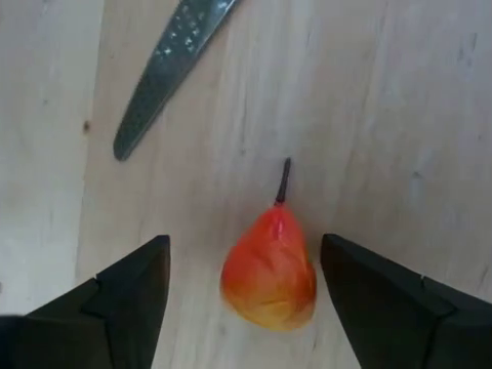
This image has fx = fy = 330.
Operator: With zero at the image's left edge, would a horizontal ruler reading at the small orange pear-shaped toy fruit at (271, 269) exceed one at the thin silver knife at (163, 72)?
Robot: Yes
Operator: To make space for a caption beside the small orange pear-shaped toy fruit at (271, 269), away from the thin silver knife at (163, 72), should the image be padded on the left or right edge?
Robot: Right
